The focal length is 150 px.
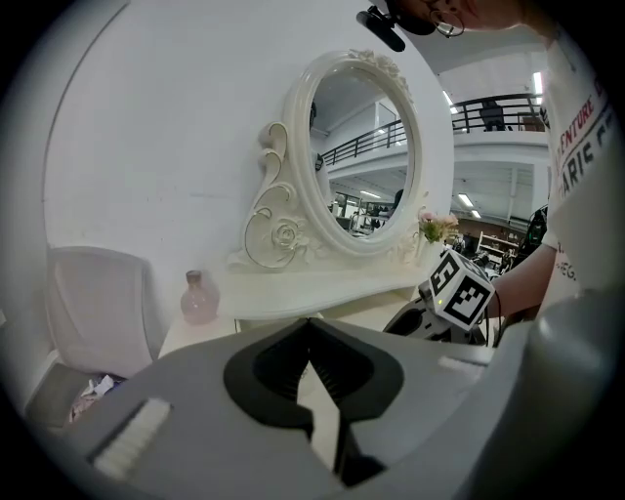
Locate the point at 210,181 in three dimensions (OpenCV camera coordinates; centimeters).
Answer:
(-21.2, -14.5, 26.3)

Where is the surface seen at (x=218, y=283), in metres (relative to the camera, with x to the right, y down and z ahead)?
(-0.222, 0.084, 0.319)

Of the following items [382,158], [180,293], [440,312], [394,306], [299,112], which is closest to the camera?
[440,312]

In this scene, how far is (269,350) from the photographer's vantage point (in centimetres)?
6.5

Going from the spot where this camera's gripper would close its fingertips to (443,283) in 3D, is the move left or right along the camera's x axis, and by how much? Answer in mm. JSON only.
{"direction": "right", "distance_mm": 168}

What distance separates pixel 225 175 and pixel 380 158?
413.0cm

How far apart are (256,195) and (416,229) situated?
61.1 cm

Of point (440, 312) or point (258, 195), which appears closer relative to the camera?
point (440, 312)

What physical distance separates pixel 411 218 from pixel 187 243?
2.296 feet

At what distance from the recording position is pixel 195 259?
28.8 centimetres

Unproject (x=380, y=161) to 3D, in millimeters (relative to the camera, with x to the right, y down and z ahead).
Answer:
(1763, -2200, 3191)

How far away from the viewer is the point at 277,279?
12.39 inches

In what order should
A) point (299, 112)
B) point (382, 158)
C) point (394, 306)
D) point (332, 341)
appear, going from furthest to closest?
point (382, 158) → point (394, 306) → point (299, 112) → point (332, 341)

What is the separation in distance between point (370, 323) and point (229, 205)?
436mm

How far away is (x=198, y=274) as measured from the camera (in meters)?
0.252

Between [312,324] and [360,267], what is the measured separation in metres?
0.384

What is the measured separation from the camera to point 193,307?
0.243m

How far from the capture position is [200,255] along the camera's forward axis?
0.291 metres

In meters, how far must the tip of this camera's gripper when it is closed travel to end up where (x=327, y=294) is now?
0.181

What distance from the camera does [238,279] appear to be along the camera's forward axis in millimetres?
285

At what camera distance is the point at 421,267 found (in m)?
0.605

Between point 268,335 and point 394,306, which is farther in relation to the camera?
point 394,306

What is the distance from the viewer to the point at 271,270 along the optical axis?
12.96 inches

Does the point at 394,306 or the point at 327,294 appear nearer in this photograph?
the point at 327,294

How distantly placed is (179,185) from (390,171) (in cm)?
404.9

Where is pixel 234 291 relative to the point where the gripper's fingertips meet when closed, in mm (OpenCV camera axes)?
(-143, 23, 134)

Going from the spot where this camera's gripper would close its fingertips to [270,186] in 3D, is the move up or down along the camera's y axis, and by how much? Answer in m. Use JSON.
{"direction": "up", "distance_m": 0.179}
